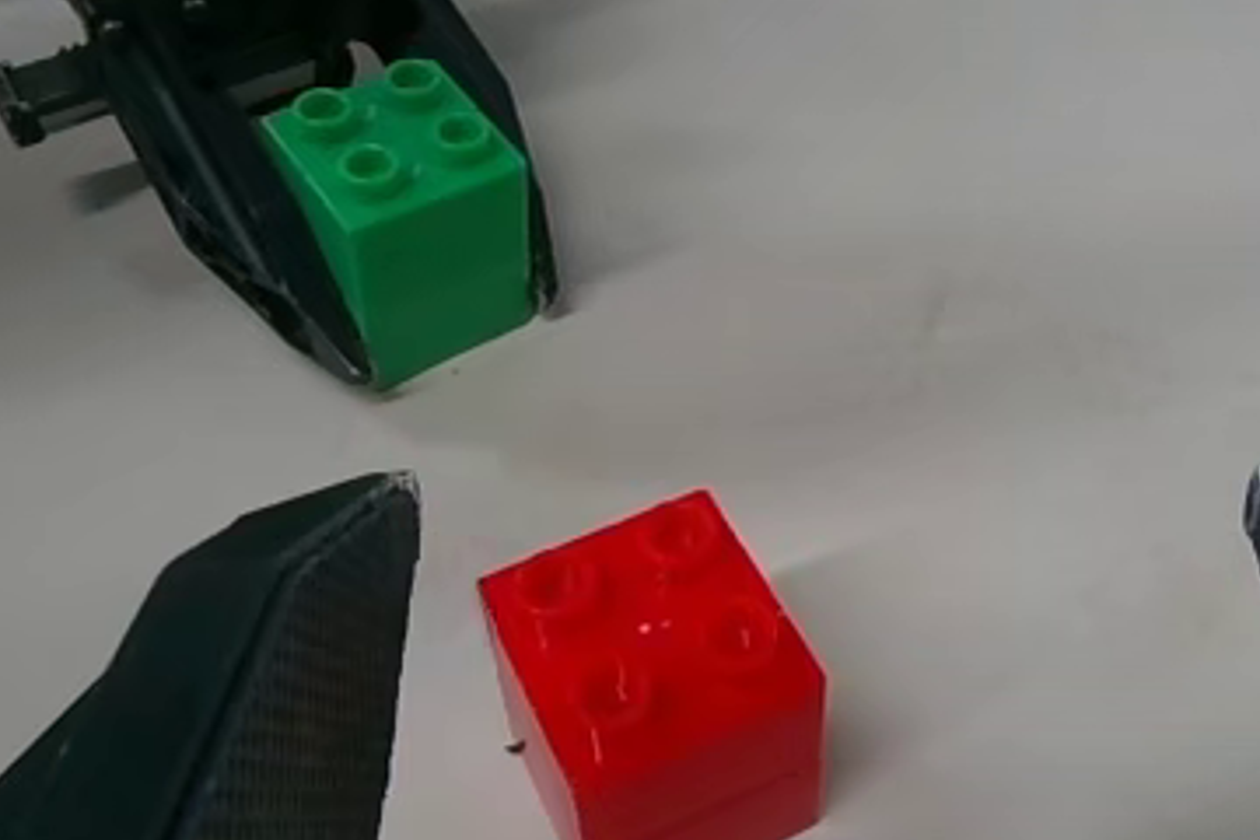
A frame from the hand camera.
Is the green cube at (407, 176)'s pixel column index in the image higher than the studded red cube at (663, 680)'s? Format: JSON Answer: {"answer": "no"}
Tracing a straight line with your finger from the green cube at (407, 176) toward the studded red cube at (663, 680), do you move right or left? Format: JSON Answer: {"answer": "right"}
